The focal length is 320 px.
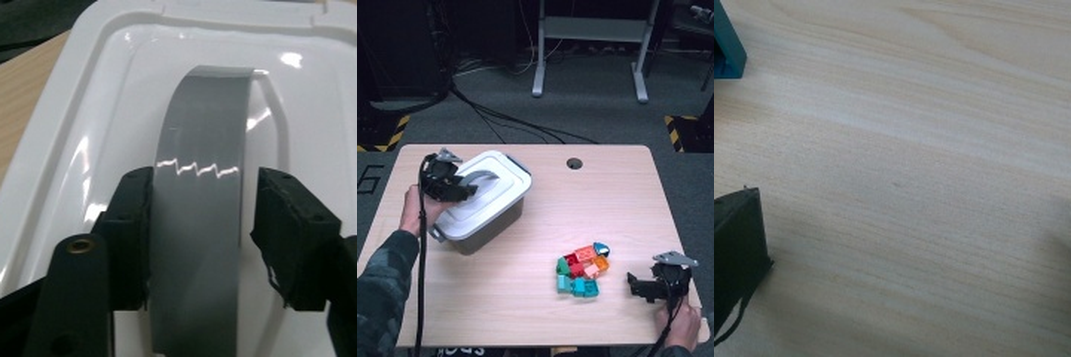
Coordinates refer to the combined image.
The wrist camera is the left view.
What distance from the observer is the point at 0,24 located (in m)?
1.325

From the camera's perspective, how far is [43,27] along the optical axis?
1.307m

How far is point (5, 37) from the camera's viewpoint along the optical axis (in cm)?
129.0

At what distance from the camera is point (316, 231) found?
2.87 inches

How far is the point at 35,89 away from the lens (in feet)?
1.066

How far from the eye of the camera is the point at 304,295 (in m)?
0.078

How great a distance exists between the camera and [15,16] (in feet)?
4.406

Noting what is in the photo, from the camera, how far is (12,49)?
1.257 metres

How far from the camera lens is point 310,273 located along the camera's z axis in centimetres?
7.6
